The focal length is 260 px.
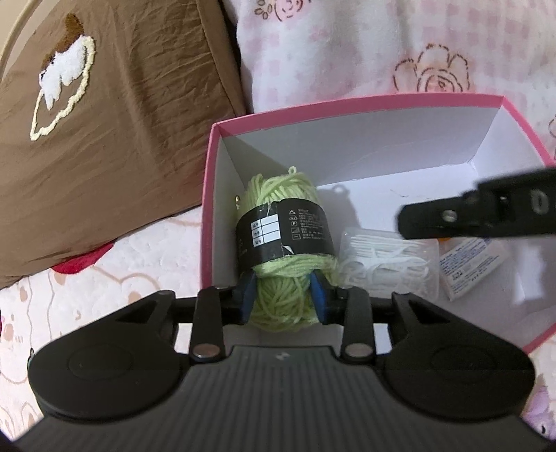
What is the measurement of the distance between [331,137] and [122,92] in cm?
19.5

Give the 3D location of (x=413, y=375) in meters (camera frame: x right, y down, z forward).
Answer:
(0.031, 0.038, 0.047)

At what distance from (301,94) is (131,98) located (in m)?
0.155

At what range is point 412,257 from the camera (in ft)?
0.636

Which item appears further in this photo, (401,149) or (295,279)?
(401,149)

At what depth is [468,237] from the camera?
0.195 meters

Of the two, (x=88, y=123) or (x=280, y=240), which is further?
(x=88, y=123)

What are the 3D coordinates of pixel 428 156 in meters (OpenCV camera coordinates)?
(0.160, -0.063, 0.243)

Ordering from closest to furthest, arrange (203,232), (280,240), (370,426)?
1. (370,426)
2. (203,232)
3. (280,240)

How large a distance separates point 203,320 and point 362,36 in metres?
0.237

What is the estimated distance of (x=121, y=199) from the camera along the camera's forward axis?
0.779 feet

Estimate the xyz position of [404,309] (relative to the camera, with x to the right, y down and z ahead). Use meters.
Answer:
(0.044, 0.034, 0.080)

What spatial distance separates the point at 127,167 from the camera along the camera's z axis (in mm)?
220

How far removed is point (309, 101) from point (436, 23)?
0.509 ft

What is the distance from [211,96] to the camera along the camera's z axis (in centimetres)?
21.9

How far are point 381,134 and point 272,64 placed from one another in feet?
0.391

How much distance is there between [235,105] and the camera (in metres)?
0.242

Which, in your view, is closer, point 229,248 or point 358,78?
point 229,248

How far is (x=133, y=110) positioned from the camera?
19.3 cm

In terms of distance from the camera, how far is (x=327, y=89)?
21.2cm

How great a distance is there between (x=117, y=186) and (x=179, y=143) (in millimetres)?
85

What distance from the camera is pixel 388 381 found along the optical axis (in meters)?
0.047

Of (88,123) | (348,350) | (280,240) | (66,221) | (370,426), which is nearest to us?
(370,426)
